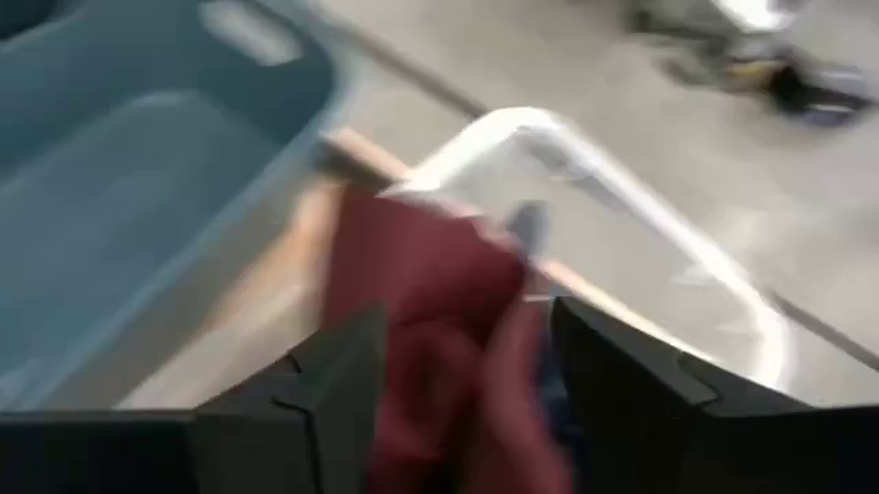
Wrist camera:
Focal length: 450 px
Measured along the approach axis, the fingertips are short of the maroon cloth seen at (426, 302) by 3.6 cm.
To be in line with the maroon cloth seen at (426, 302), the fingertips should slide 1.4 cm left.
